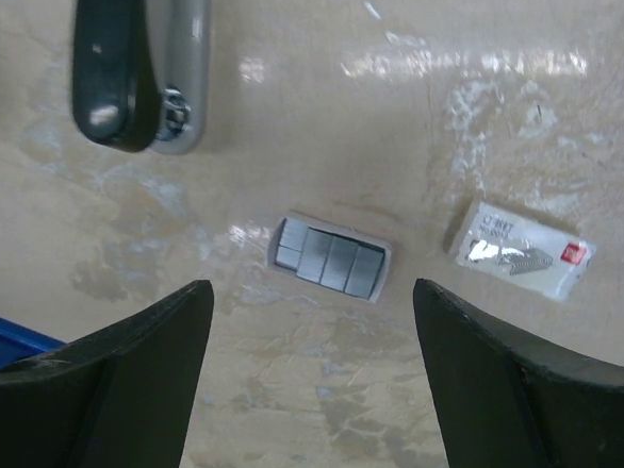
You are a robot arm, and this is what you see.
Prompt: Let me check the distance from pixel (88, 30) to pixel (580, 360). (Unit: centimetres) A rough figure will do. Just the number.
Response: 18

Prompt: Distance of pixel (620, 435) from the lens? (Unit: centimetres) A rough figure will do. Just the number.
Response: 5

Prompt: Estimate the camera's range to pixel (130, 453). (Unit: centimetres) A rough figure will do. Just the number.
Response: 9

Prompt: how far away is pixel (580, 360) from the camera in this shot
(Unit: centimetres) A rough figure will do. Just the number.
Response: 8

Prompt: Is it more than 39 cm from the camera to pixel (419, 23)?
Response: no

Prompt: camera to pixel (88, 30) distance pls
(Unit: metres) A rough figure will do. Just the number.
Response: 0.15

